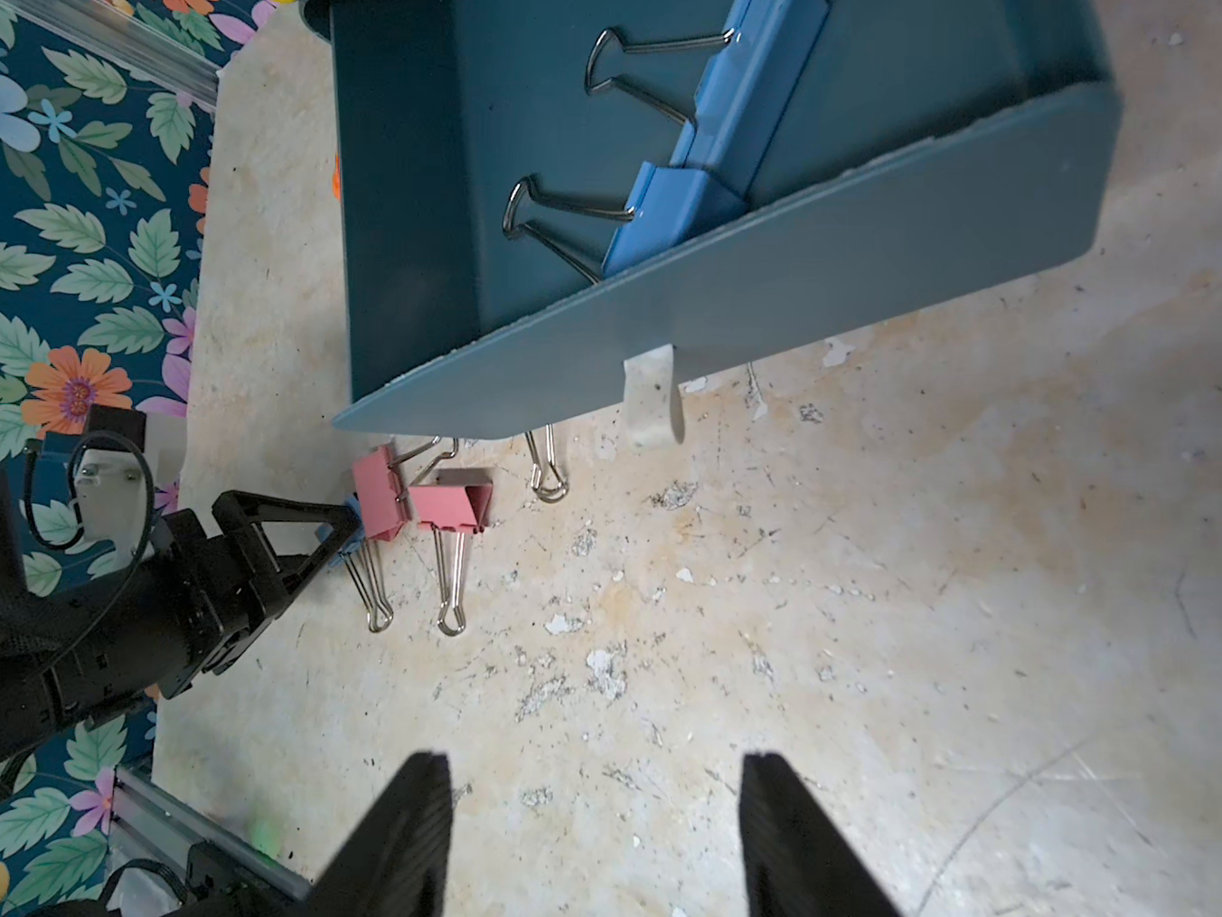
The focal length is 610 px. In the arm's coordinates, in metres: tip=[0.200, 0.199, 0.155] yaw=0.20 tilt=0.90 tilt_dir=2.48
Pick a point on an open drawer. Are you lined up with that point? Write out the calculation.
Open drawer: pixel (721, 325)
Spot straight below the gripper: (862, 664)
Error right in the picture ~ 0.004 m
Error up in the picture ~ 0.083 m
Picture right, in the arm's axes = (cos(yaw), sin(yaw)) = (cos(0.20), sin(0.20)) = (0.980, 0.199)
Picture up, in the arm's axes = (-sin(yaw), cos(yaw)) = (-0.199, 0.980)
Move = error right * picture right + error up * picture up = 0.004 * (0.980, 0.199) + 0.083 * (-0.199, 0.980) = (-0.013, 0.082) m
Goal = tip + move = (0.200, 0.199) + (-0.013, 0.082) = (0.187, 0.281) m
Length of the move = sqrt((-0.013)**2 + 0.082**2) = 0.083 m
Lined up (within 0.02 m)? 0.083 >= 0.02, so no
